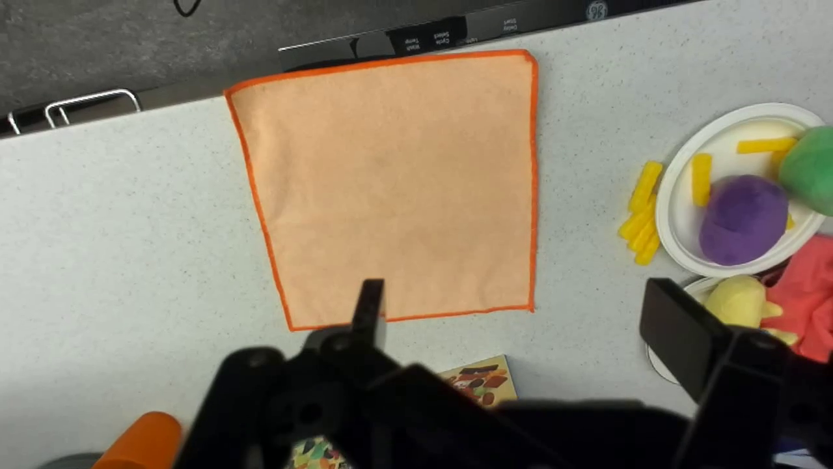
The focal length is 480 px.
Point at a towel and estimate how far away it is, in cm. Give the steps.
Position in the image: (397, 189)
Edges: (254, 202), (537, 178)
Apparent size = sqrt((537 - 254)^2 + (202 - 178)^2) = 284 px
Actual size ≈ 28.2 cm
Depth = focal length * actual size / apparent size = 480 * 28.2 / 284 = 47.7 cm
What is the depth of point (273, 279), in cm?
51.6
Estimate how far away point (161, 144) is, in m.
0.450
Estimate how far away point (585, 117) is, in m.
0.448
